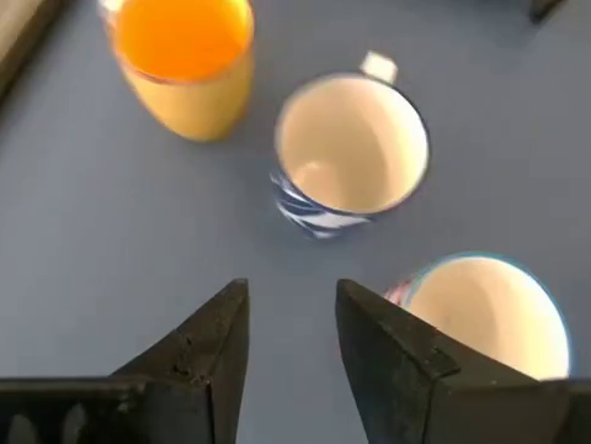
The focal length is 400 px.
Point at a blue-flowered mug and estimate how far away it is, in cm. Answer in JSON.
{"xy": [473, 294], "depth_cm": 23.4}
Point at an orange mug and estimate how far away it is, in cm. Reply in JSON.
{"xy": [181, 41], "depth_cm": 26.9}
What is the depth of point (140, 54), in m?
0.253
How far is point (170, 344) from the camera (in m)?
0.069
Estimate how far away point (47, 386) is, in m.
0.036
